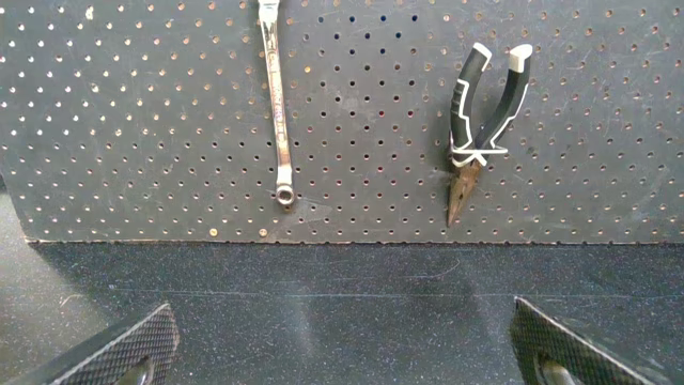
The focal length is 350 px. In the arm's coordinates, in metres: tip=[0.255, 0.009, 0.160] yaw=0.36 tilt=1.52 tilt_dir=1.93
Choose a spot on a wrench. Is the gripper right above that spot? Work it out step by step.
Wrench: at (277, 107)
Spot straight below the gripper: below the image
Gap right in the image ~ -0.066 m
Gap up in the image ~ 0.235 m
Image right, in the arm's axes = (cos(yaw), sin(yaw)) = (cos(0.36), sin(0.36)) = (0.936, 0.352)
Image up, in the arm's axes = (-sin(yaw), cos(yaw)) = (-0.352, 0.936)
Move = gap right * image right + gap up * image up = -0.066 * (0.936, 0.352) + 0.235 * (-0.352, 0.936) = (-0.144, 0.197) m
New position = tip + move = (0.255, 0.009) + (-0.144, 0.197) = (0.111, 0.206) m
Length of the move = sqrt((-0.144)**2 + 0.197**2) = 0.244 m
Lined up (within 0.02 m)? 0.244 >= 0.02, so no
